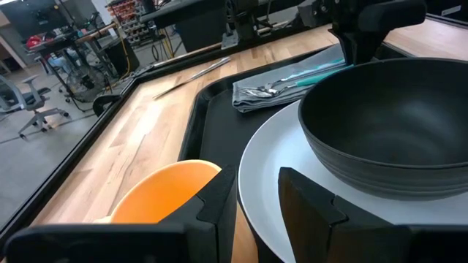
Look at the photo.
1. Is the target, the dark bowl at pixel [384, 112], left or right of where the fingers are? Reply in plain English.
To reach the dark bowl at pixel [384, 112], the hand has to go right.
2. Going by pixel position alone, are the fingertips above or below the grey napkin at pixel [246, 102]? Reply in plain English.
The fingertips appear below the grey napkin at pixel [246, 102] in the image.
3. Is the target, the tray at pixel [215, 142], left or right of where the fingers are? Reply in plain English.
To reach the tray at pixel [215, 142], the hand has to go left.
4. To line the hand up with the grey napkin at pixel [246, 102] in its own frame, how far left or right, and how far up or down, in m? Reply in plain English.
The in-plane displacement from the gripper axis to the grey napkin at pixel [246, 102] amounts to 0.01 m to the right and 0.03 m down.
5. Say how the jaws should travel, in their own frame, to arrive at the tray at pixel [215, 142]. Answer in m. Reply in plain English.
The fingertips will meet the tray at pixel [215, 142] after a gripper-frame move of 0.04 m to the left, 0.08 m down and 0.23 m forward.
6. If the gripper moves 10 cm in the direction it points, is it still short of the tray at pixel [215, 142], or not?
yes
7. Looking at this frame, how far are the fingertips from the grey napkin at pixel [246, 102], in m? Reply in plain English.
The grey napkin at pixel [246, 102] is located 0.29 m from the end effector's fingertips.
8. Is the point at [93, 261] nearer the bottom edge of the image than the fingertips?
Yes.
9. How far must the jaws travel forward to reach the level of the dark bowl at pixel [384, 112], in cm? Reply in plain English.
For the fingertips to be even with the dark bowl at pixel [384, 112], the arm must advance 15 cm.
